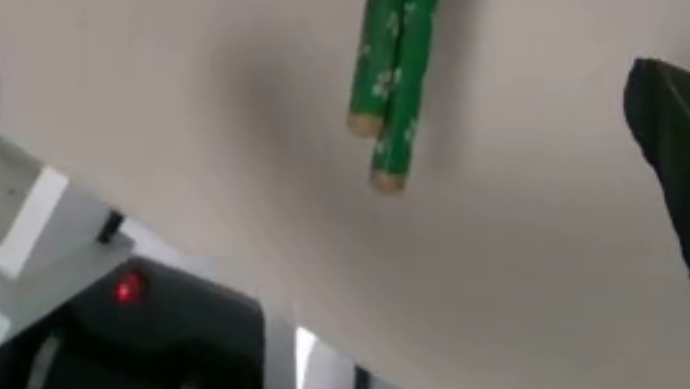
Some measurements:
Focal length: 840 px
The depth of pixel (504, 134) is 7.2 inches.
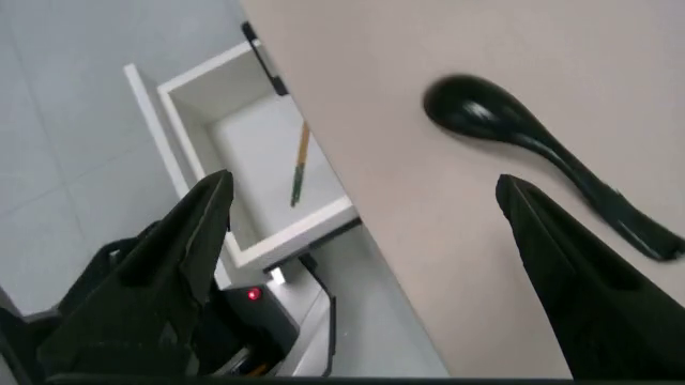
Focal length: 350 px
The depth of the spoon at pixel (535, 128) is 7.8 inches.
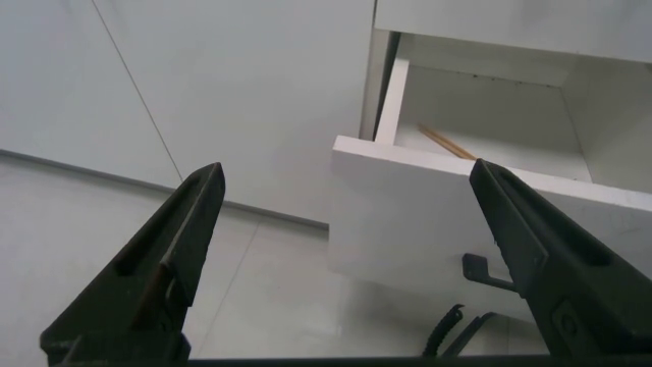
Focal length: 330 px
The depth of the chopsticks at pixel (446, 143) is 19.2 inches.
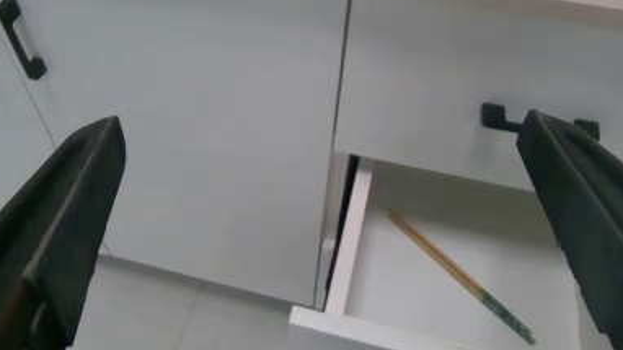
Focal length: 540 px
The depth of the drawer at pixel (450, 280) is 26.3 inches.
